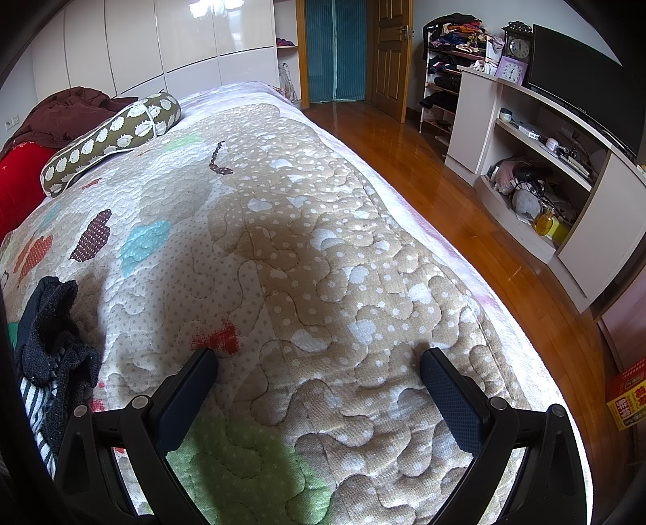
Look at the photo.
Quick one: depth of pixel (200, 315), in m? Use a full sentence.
Looking through the camera, pixel (200, 315) is about 0.120 m away.
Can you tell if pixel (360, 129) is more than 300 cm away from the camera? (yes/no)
No
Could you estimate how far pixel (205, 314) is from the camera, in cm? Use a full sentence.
The depth of pixel (205, 314) is 12.0 cm.
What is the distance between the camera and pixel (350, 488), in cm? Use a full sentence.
The distance from the camera to pixel (350, 488) is 7.4 cm.
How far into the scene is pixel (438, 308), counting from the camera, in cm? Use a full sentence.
The range from the camera to pixel (438, 308) is 12.1 cm.
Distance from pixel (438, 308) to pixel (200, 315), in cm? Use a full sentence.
The direct distance between pixel (200, 315) and pixel (438, 308) works out to 12.7 cm.
